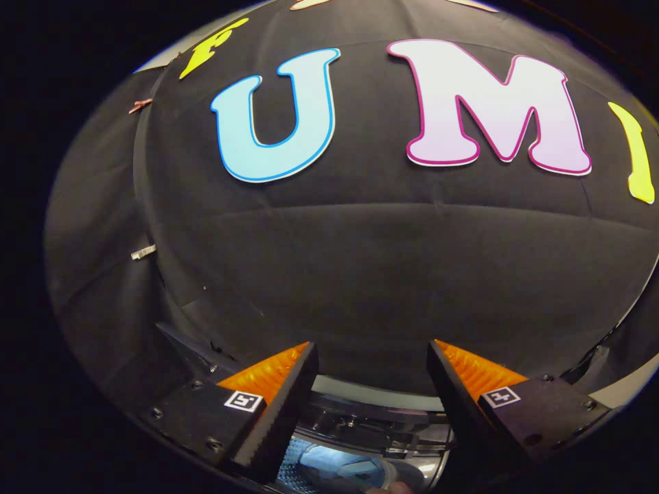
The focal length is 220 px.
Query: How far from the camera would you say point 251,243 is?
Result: Roughly 0.520 m.
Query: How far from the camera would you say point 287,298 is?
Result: Roughly 0.551 m.
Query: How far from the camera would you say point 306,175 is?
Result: Roughly 0.391 m.
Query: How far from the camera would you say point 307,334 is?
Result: Roughly 0.594 m.
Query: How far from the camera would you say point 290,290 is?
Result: Roughly 0.535 m.
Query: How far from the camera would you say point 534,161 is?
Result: Roughly 0.216 m.
